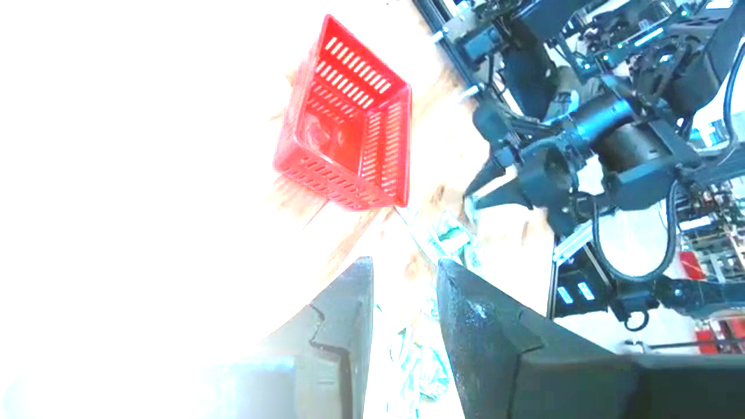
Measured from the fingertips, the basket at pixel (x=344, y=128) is 29 cm away.
